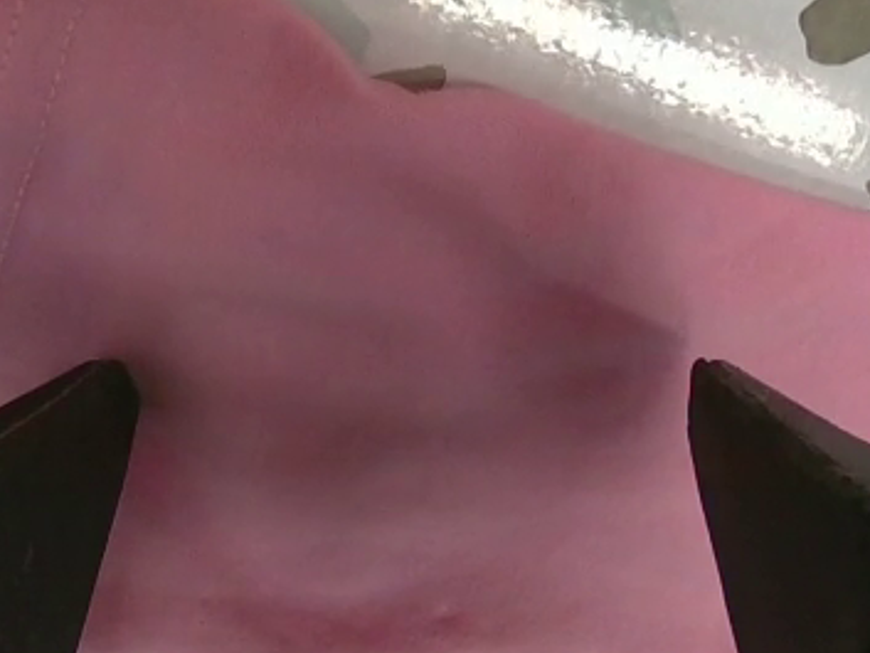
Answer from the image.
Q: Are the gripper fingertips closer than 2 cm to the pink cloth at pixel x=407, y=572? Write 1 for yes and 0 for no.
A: 0
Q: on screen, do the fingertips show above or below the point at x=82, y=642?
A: above
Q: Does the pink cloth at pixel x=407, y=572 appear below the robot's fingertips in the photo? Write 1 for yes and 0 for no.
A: 1
